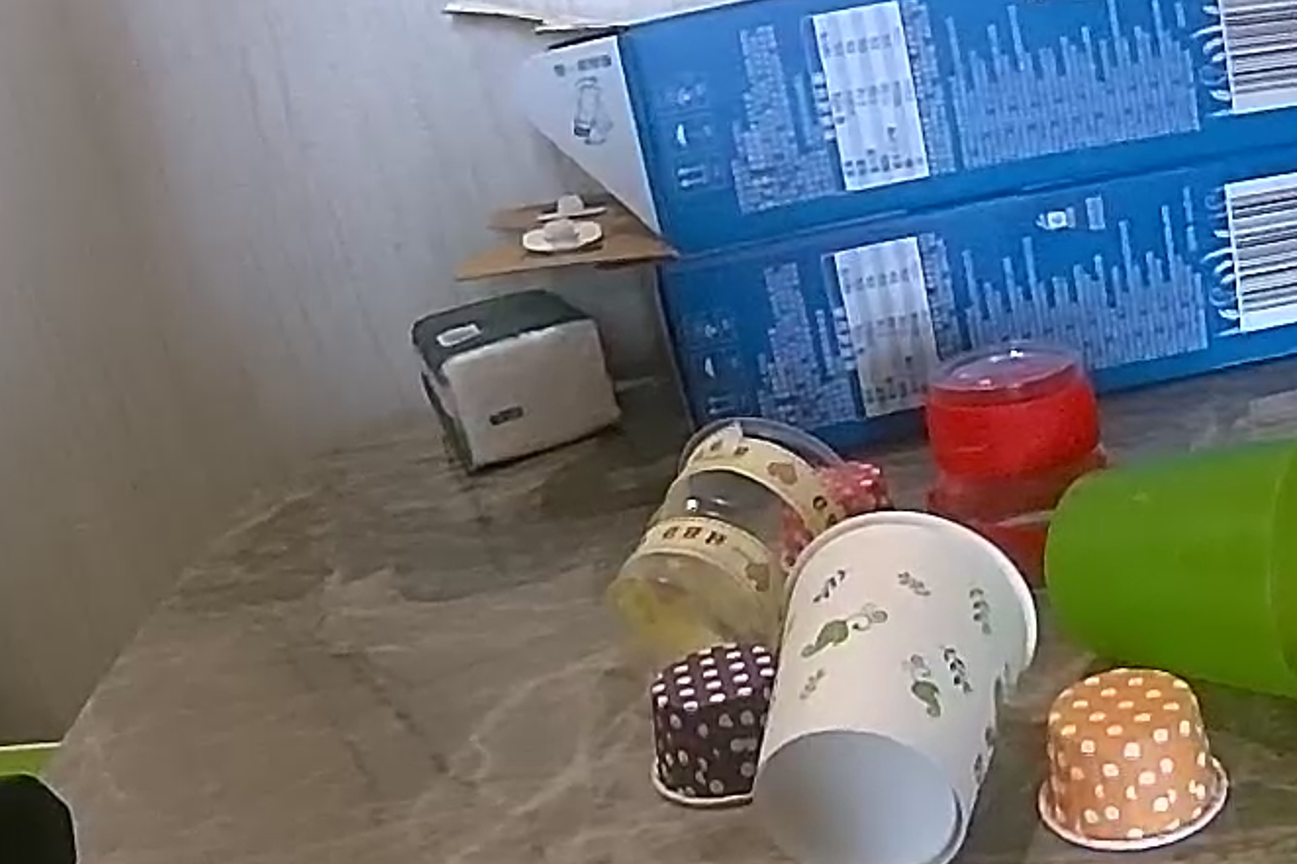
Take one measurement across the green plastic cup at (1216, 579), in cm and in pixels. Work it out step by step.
Physical span ≈ 6.5 cm
Endpoints: (1200, 450), (1230, 689)
Apparent span = √((1230 − 1200)² + (689 − 450)²) = 241 px
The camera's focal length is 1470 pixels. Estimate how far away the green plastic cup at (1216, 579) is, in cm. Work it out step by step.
Distance = focal length × physical span / apparent span = 1470 × 6.5 / 241 = 39.6 cm
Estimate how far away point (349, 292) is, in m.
0.842
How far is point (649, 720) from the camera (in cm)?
46.2
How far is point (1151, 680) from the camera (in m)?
0.361
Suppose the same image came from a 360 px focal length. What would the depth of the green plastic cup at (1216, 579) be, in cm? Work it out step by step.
Distance = focal length × physical span / apparent span = 360 × 6.5 / 241 = 9.7 cm
